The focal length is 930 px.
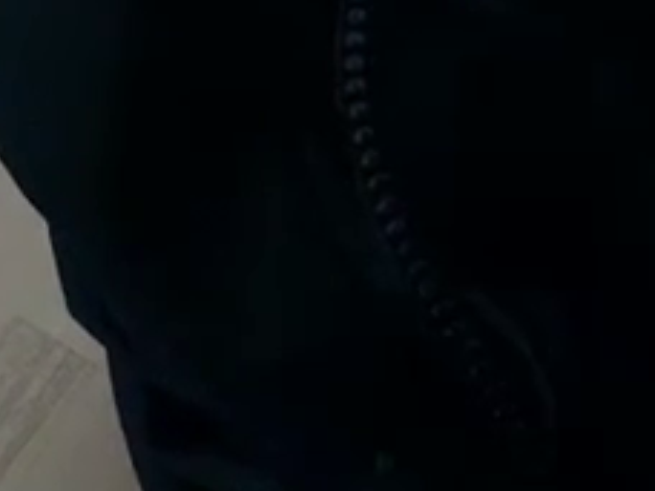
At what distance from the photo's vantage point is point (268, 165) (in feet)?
0.379

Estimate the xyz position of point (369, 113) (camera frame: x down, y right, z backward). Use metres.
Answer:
(-0.015, 0.005, -0.103)

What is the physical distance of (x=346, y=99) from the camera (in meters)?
0.105

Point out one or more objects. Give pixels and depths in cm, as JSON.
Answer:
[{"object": "zipper track", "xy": [357, 53], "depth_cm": 10.2}]

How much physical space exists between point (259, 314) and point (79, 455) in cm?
9.0

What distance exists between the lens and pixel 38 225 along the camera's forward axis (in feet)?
0.710

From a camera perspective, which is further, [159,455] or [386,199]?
[159,455]

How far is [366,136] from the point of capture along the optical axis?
4.08 inches

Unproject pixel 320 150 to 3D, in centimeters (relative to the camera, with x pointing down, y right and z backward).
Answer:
(-1.2, -0.1, -11.3)

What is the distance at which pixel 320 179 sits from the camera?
0.373 ft

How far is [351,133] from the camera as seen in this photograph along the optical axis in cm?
10.6

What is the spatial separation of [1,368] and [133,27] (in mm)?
115

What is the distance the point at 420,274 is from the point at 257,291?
2.3cm

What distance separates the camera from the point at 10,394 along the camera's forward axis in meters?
0.199

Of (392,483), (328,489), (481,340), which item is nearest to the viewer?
(392,483)

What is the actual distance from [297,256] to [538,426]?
39 mm

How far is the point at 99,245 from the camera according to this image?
0.115 metres
